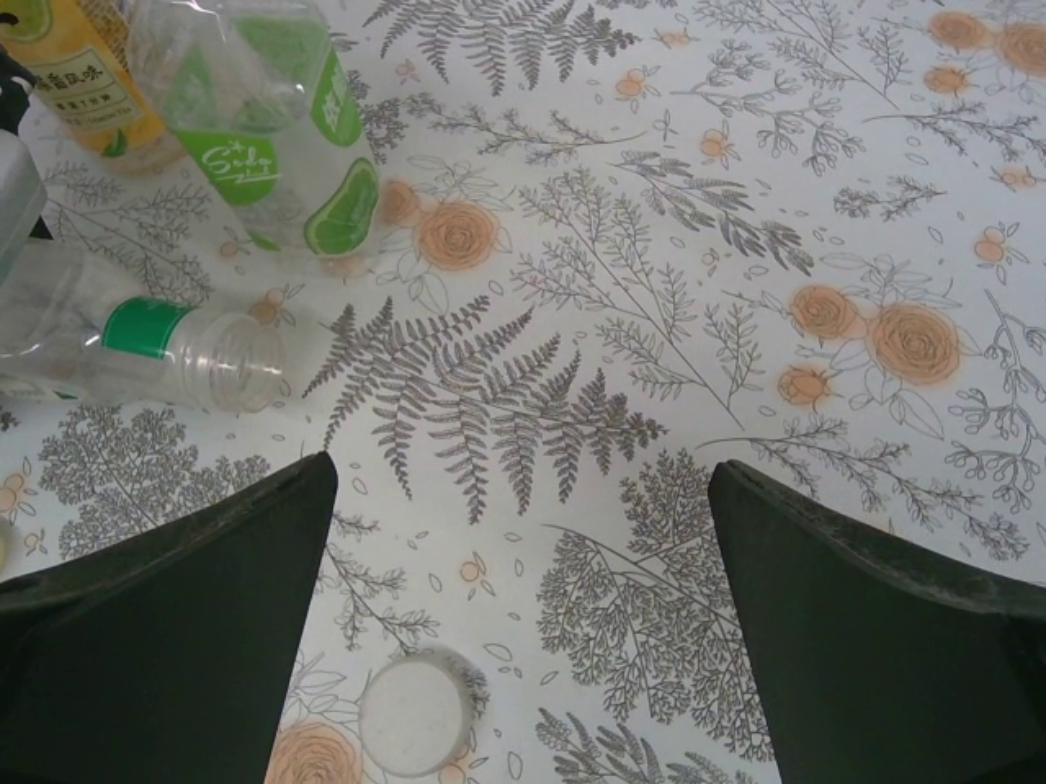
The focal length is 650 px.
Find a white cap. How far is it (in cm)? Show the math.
Location: (415, 706)
Edge pixels: (360, 717), (469, 717)
Span in pixels = 469 - 360 = 109 px
Actual span ~ 3.9 cm
Depth = focal length * actual span / span in pixels = 650 * 3.9 / 109 = 23.3 cm
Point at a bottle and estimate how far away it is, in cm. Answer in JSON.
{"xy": [241, 74], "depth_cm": 20.3}
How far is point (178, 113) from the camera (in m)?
0.214
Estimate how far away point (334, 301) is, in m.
0.303
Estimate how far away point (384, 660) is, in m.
0.244
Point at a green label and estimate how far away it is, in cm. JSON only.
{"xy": [139, 327], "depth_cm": 24.1}
